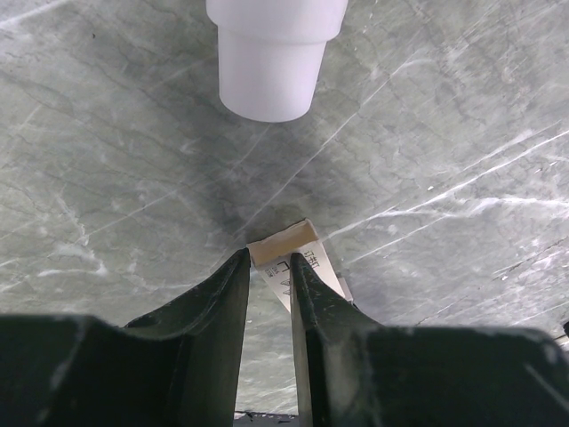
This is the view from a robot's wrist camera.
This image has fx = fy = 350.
* **nearest to cam (the spot at 322,157|the spot at 132,68):** The spot at 132,68.
* **est. distance the spot at 92,157 to the spot at 433,40:** 4.6 inches.
* **viewer distance to the spot at 343,102:** 4.8 inches.
